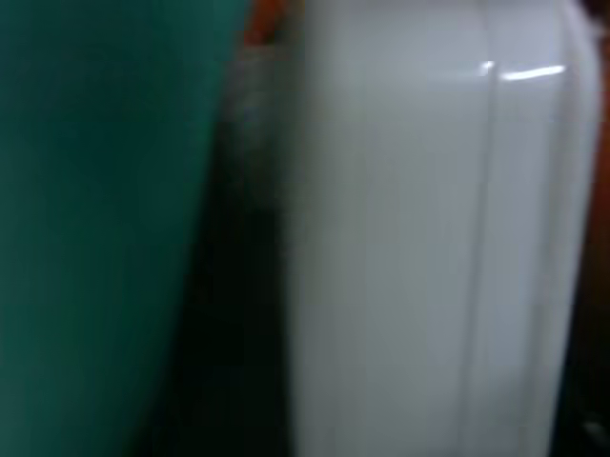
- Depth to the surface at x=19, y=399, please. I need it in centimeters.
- Close to 11.7 centimeters.
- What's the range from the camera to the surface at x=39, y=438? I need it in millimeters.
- The surface at x=39, y=438 sits about 126 millimeters away.
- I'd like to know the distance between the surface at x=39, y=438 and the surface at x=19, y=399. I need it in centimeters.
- Somewhere around 1.9 centimeters.
